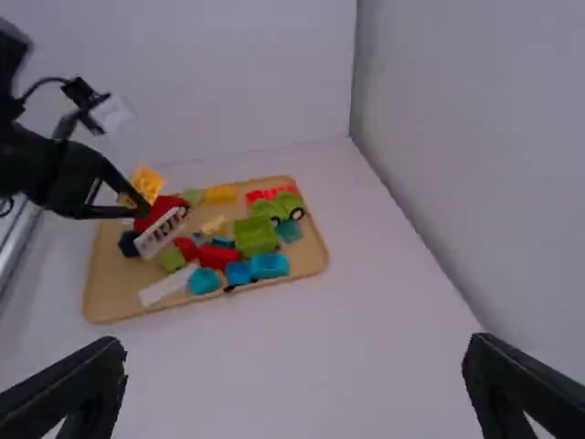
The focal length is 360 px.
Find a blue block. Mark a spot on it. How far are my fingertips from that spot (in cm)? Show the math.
Where the fingertips would meet: pixel (296, 355), depth ~ 9.5 cm
Blue block: pixel (267, 265), depth ~ 55.0 cm
Forward = object depth - fingertip depth = 55.0 - 9.5 = 45.5 cm
Right of the fingertips ~ -4.1 cm
Down from the fingertips ~ 2.9 cm
Total distance = sqrt(forward**2 + right**2 + down**2) = sqrt(45.5**2 + (-4.1)**2 + 2.9**2) = 45.8 cm
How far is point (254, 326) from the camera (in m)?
0.501
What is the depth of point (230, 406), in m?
0.422
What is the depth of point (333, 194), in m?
0.713
